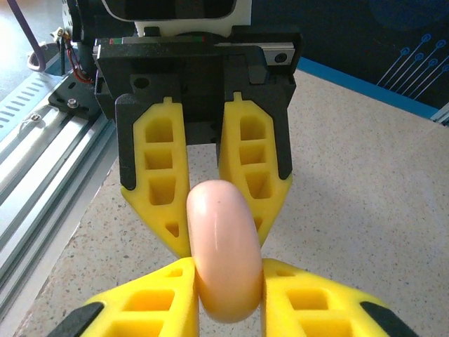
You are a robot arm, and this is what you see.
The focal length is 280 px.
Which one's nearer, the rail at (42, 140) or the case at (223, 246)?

The case.

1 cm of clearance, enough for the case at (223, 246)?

No

